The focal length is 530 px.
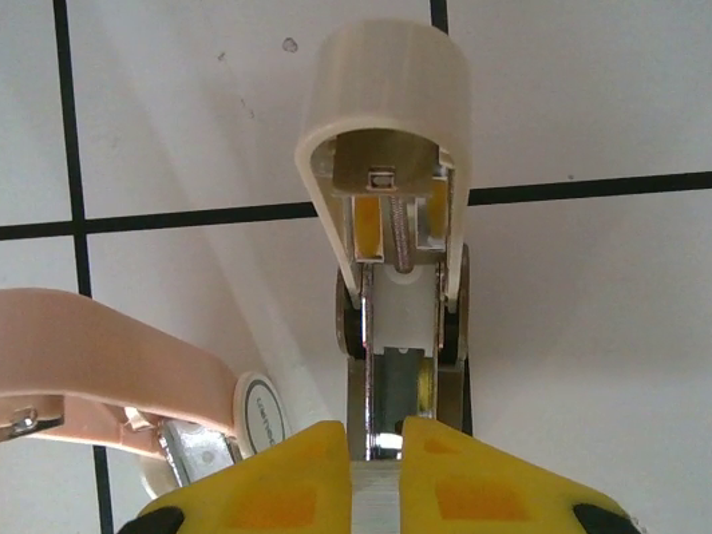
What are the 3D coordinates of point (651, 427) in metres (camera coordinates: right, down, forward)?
(0.071, 0.038, 0.125)

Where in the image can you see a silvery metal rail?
(368, 411)

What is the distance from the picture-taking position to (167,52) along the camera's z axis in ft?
0.448

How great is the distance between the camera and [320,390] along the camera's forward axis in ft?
0.448

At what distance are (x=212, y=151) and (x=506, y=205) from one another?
76mm

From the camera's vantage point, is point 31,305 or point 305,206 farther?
point 305,206

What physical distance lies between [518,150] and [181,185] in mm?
86

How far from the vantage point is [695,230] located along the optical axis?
0.121 metres

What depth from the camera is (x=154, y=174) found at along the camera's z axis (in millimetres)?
139

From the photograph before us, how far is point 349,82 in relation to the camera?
5.7 centimetres

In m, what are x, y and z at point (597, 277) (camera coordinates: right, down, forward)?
(0.057, 0.003, 0.125)

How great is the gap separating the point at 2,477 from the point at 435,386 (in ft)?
0.433

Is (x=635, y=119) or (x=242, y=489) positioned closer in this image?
(x=242, y=489)

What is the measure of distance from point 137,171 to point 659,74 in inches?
5.16

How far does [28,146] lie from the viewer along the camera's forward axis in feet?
0.474

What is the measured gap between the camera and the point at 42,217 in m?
0.145

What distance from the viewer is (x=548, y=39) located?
0.401 feet

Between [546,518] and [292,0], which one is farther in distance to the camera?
[292,0]
